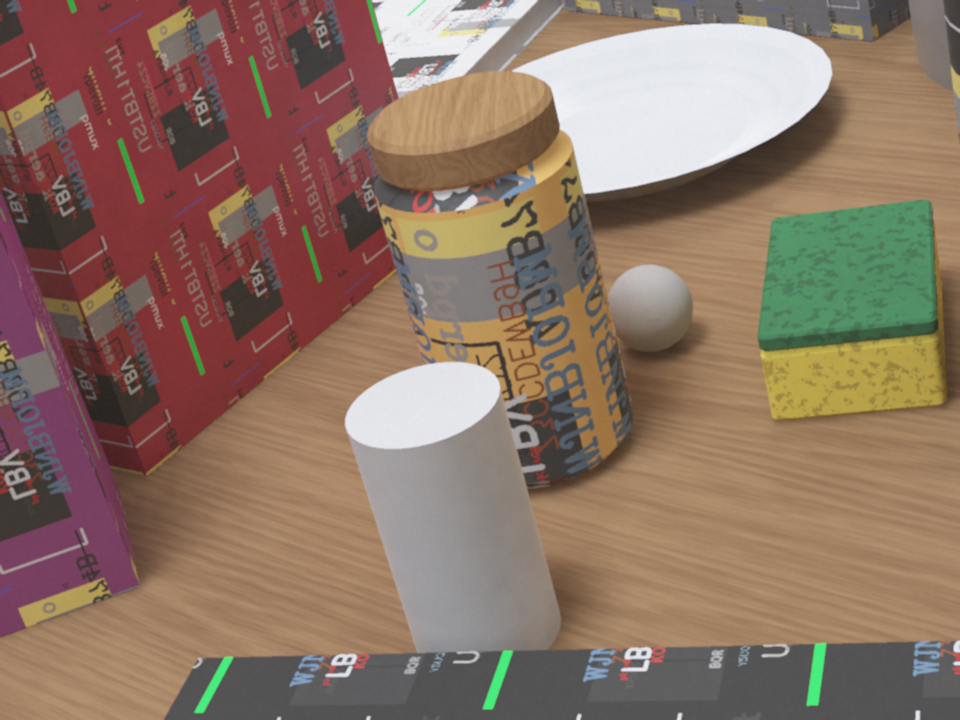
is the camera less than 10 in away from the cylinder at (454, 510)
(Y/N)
N.
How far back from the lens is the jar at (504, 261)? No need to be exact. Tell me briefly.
21 in, roughly.
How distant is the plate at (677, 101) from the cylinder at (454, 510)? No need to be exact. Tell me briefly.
Best guess: 16 in.
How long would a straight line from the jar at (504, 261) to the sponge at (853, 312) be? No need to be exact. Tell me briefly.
Around 5 in, point to point.
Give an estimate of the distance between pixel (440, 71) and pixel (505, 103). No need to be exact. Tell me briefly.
Best guess: 15 in.
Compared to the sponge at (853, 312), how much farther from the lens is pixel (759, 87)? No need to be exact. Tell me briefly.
Approximately 10 in.
